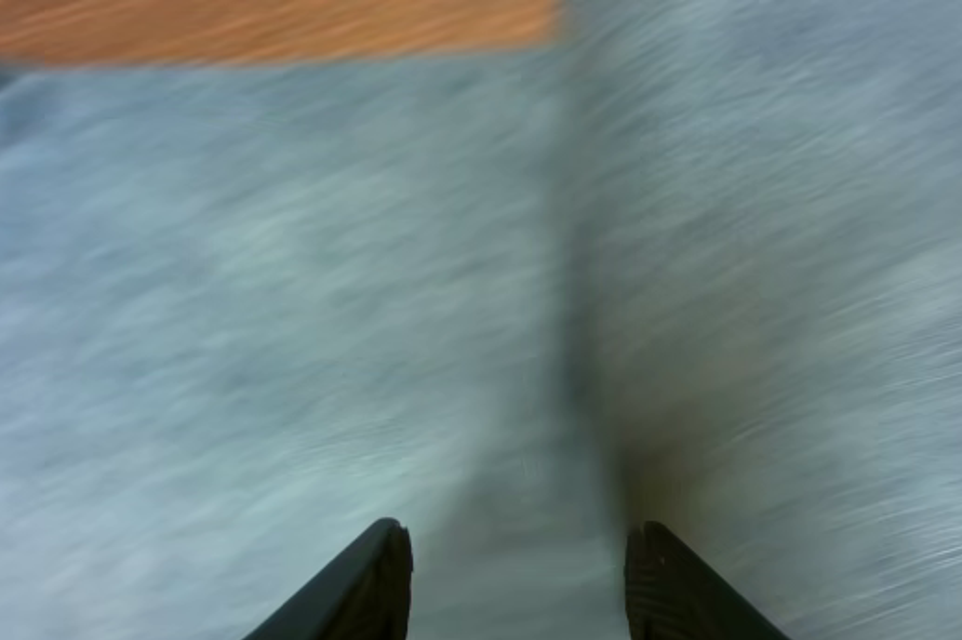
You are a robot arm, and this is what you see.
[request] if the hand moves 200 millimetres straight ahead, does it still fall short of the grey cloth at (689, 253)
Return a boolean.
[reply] false
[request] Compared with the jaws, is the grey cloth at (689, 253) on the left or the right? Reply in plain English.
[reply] Relative to my fingers, the grey cloth at (689, 253) is on my right.
